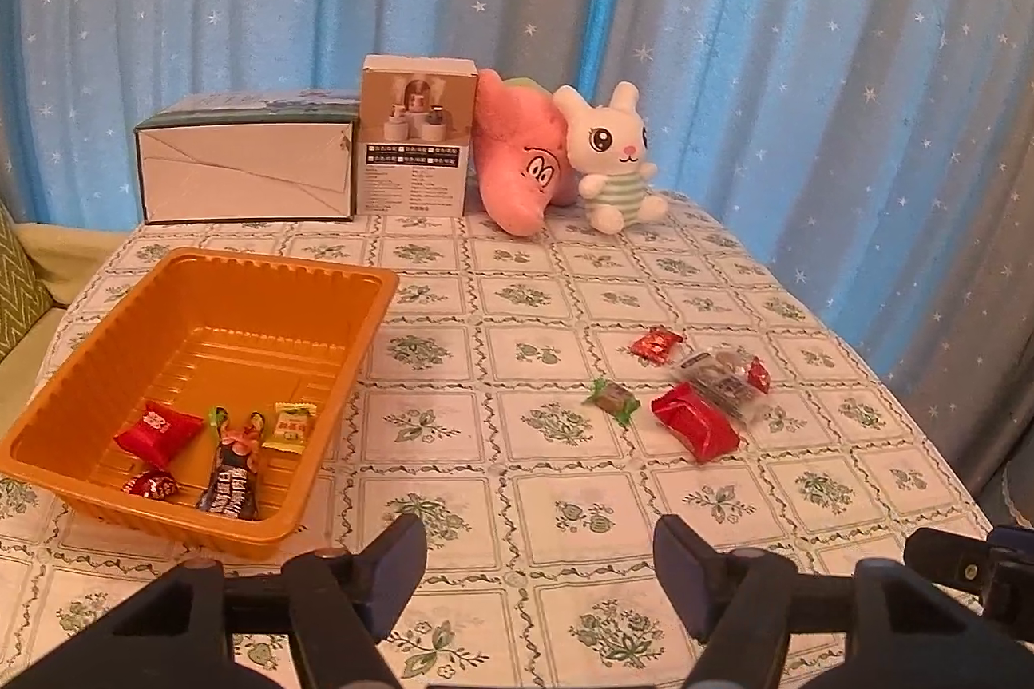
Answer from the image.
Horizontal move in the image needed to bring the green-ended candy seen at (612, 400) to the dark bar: left.
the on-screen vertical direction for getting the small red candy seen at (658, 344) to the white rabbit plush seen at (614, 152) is up
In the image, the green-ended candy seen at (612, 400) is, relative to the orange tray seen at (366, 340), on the right.
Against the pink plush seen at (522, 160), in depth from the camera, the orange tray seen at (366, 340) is closer.
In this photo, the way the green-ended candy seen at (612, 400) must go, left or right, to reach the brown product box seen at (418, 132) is left.
